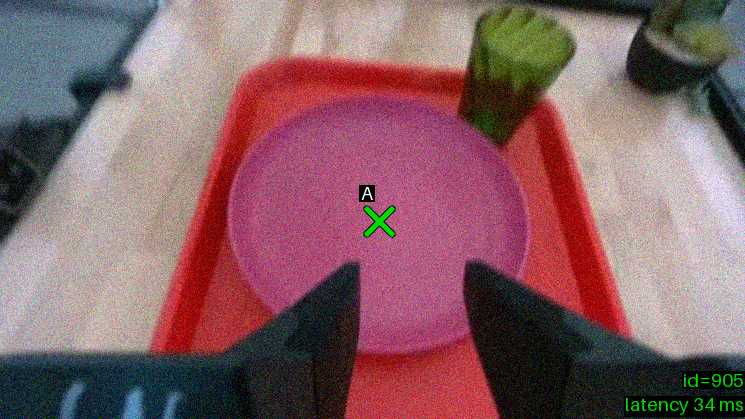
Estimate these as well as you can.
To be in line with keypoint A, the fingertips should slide 0.7 cm left.
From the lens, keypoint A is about 34.2 cm away.
